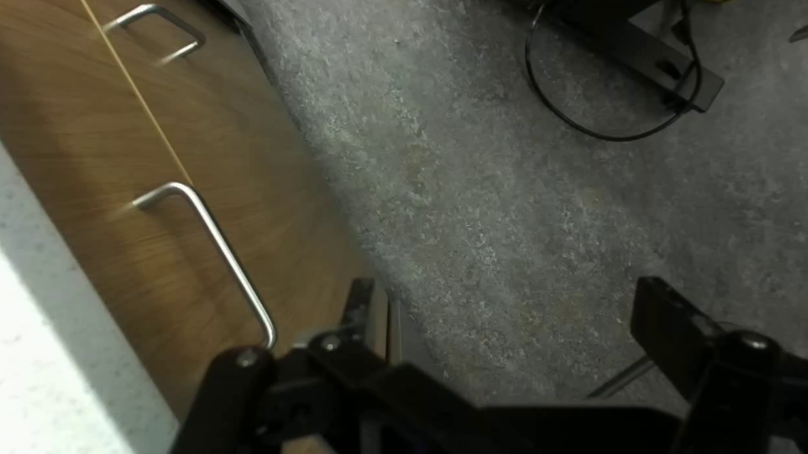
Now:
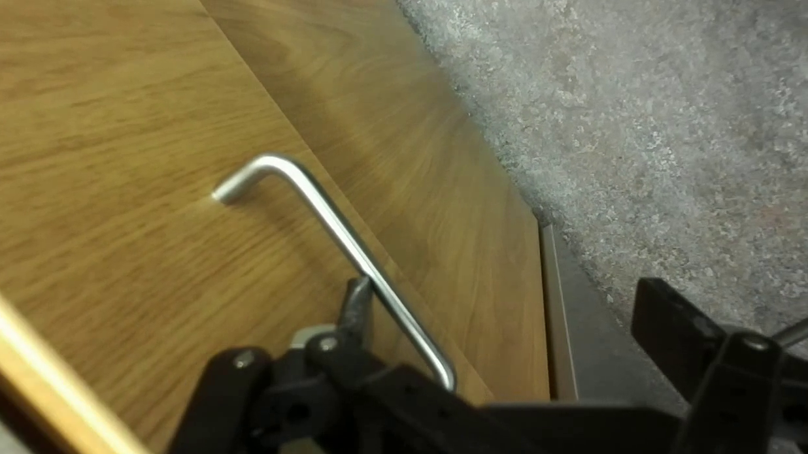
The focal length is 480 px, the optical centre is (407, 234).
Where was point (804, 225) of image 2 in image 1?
[584, 316]
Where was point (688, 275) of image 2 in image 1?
[506, 355]
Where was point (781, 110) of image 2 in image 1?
[565, 227]
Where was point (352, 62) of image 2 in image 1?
[245, 136]
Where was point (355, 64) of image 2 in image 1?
[248, 139]
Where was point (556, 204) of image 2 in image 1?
[405, 287]
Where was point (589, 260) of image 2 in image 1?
[430, 338]
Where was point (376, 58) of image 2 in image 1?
[264, 138]
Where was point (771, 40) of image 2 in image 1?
[556, 177]
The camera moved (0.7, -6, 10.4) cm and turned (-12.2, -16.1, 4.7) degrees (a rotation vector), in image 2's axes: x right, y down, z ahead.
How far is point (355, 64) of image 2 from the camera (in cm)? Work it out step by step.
Match in image 1: (248, 139)
Lens distortion: small
Corrected for the turn = (248, 139) rotated by (12.2, 16.1, -4.7) degrees = (372, 43)
Parallax in y = 43 − 64 = -21 px
Pixels from centre = 43 − 234 = -191 px
Depth = (focal length × move down − pixels from centre × move ahead) / parallax = (480 × (-6) − (-191) × 10.4) / (-21) = (-2880 − (-1986.4)) / (-21) = -893.6 / (-21) = 42.6 cm
